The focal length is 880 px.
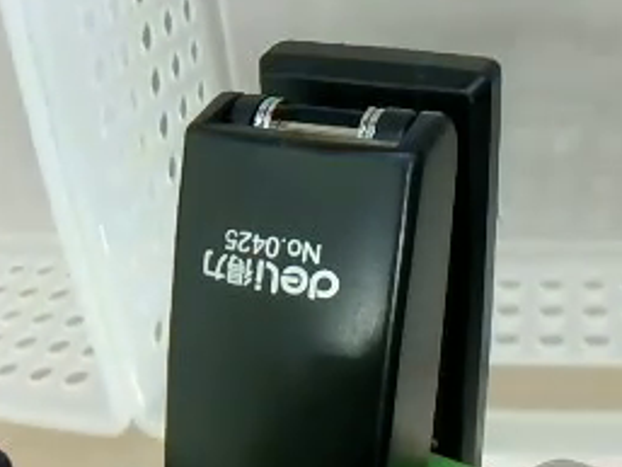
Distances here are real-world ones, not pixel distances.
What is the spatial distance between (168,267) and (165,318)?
1.3 cm

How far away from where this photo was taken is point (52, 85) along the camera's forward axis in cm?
17.8

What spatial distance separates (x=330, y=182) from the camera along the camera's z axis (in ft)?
0.30

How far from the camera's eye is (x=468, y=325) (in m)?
0.13

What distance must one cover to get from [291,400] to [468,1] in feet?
0.51

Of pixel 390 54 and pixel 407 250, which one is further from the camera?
pixel 390 54

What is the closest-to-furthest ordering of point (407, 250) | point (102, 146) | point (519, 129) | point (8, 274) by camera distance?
point (407, 250) < point (102, 146) < point (519, 129) < point (8, 274)

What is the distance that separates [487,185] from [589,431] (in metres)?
0.10

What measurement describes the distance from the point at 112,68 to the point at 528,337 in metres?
0.12

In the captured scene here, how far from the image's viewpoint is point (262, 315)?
95 millimetres

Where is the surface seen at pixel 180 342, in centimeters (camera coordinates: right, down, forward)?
(-1.5, 1.2, 9.9)

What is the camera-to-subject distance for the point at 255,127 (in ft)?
0.32

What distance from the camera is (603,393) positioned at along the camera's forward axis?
7.97 inches

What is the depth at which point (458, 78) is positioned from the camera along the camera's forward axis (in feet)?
0.36

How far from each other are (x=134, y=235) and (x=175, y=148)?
0.03 metres

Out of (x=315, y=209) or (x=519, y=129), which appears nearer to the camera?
(x=315, y=209)

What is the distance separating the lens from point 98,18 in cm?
18.8

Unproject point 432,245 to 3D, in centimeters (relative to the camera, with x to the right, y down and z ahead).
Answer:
(1.3, 0.1, 9.7)

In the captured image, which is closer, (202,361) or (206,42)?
(202,361)

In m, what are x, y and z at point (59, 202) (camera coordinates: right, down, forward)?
(-0.056, -0.006, 0.191)

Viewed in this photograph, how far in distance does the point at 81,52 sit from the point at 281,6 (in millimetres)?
71

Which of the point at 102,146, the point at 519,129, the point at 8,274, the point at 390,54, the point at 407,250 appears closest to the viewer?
the point at 407,250

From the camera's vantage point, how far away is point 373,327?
92 mm
